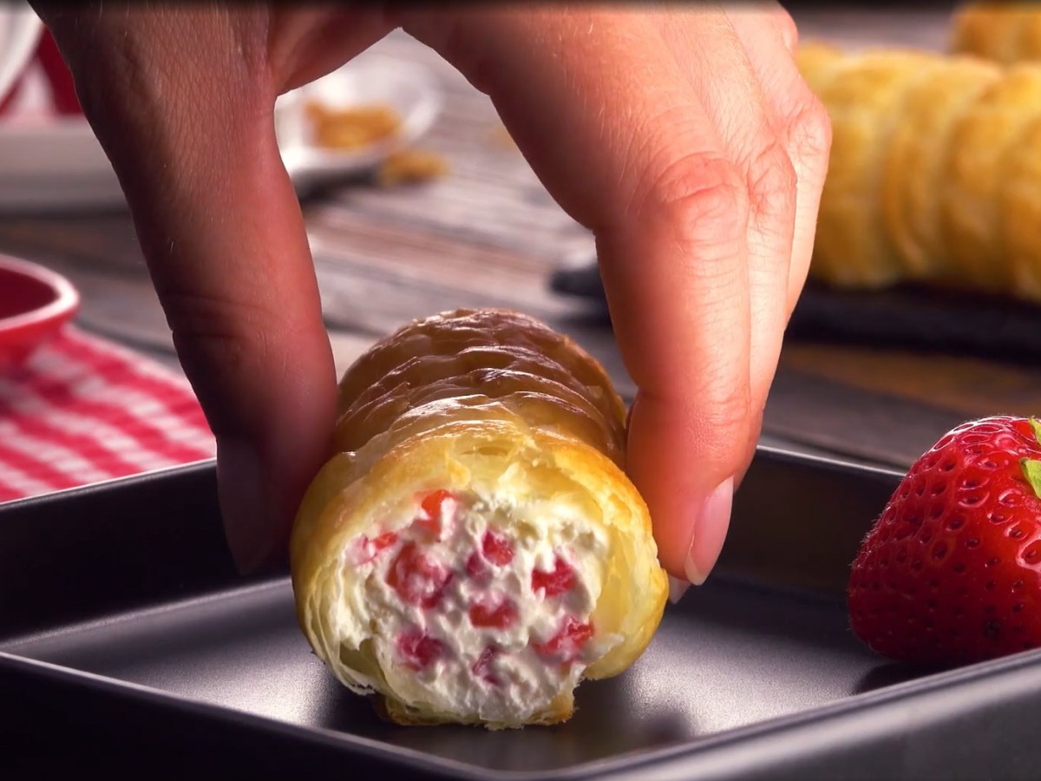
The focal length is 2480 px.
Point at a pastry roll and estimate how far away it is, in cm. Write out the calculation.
Location: (474, 526)
Edges: (474, 723), (481, 311)
Span in the image = √((481 - 474)² + (723 - 311)²) = 412 px
Physical span ≈ 5.7 cm
Depth = focal length · physical span / span in the image = 2480 · 5.7 / 412 = 34.3 cm
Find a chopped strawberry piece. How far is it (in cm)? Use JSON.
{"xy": [417, 577], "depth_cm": 34.1}
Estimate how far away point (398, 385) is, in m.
0.381
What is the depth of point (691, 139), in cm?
34.7
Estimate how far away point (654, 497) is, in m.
0.361
